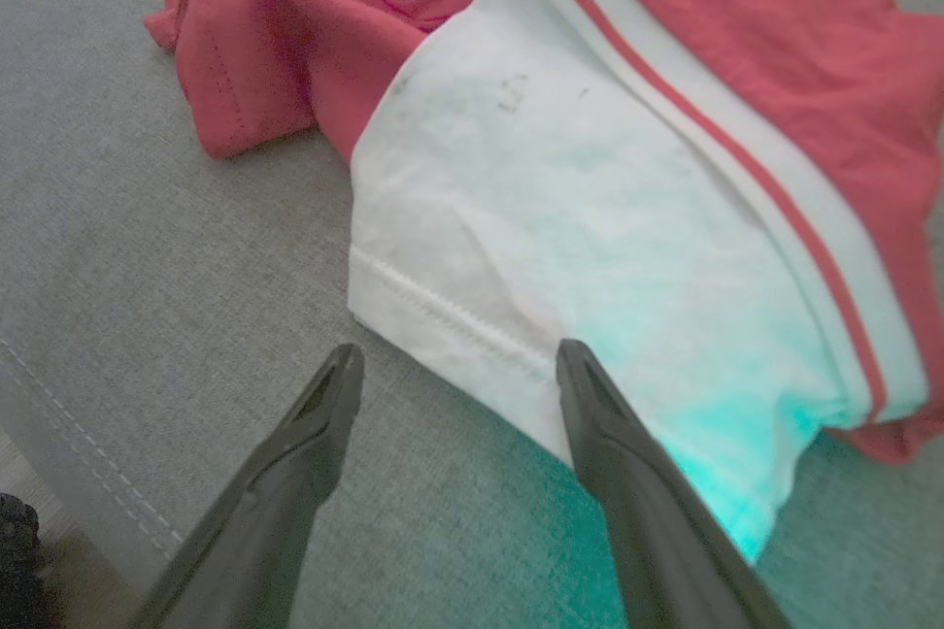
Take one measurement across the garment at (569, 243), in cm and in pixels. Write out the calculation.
Physical span ≈ 12.2 cm
Opposite edges: (352, 243), (883, 244)
Apparent span = sqrt((883 - 352)^2 + (244 - 243)^2) = 531 px
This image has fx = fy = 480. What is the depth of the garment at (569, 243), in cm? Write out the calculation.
Depth = focal length * physical span / apparent span = 480 * 12.2 / 531 = 11.0 cm
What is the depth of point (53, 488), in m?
0.140
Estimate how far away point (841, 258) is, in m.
0.095
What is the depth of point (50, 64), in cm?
21.7
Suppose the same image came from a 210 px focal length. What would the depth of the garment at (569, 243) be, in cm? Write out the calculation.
Depth = focal length * physical span / apparent span = 210 * 12.2 / 531 = 4.8 cm
